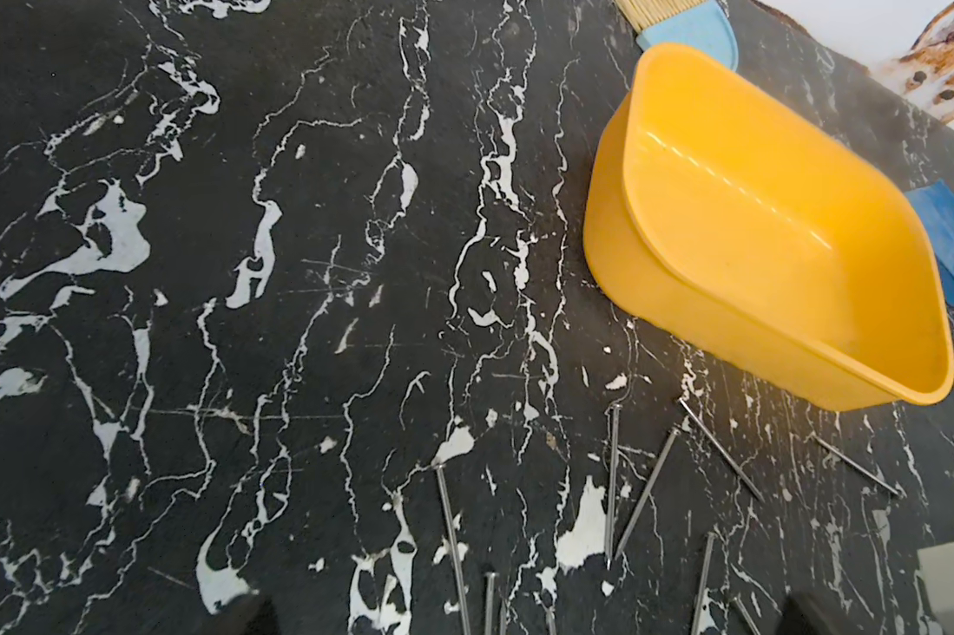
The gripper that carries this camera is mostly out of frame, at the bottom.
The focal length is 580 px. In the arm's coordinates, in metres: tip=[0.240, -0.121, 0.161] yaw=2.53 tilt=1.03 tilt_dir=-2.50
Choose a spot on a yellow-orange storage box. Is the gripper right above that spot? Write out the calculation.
Yellow-orange storage box: pixel (756, 238)
Spot straight below the gripper: (344, 622)
Error right in the picture ≈ 0.252 m
Error up in the picture ≈ 0.224 m
Picture right, in the arm's axes = (cos(yaw), sin(yaw)) = (cos(2.53), sin(2.53)) = (-0.819, 0.574)
Picture up, in the arm's axes = (-sin(yaw), cos(yaw)) = (-0.574, -0.819)
Move = error right × picture right + error up × picture up = 0.252 × (-0.819, 0.574) + 0.224 × (-0.574, -0.819) = (-0.335, -0.039) m
New position = tip + move = (0.240, -0.121) + (-0.335, -0.039) = (-0.095, -0.160) m
Distance to move = √((-0.335)² + (-0.039)²) = 0.337 m
Lined up (within 0.02 m)? 0.337 ≥ 0.02, so no
